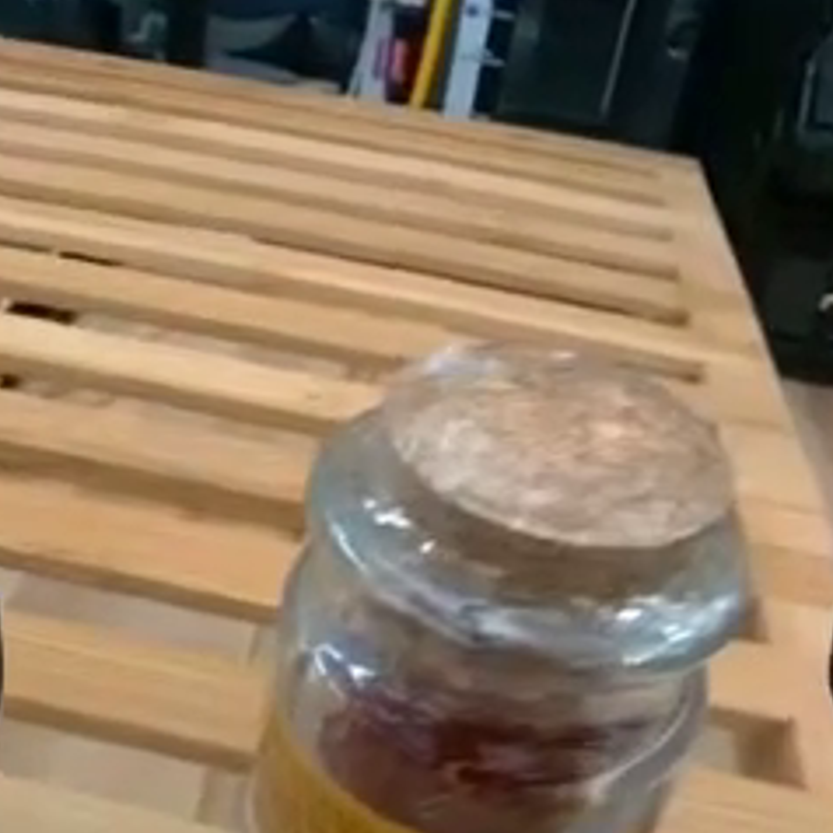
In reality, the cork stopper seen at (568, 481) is 1.1 inches wide.
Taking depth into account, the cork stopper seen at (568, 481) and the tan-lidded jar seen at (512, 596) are 0.4 inches apart.
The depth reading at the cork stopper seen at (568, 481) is 3.7 inches.
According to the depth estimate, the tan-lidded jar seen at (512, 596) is 3.8 inches from the camera.
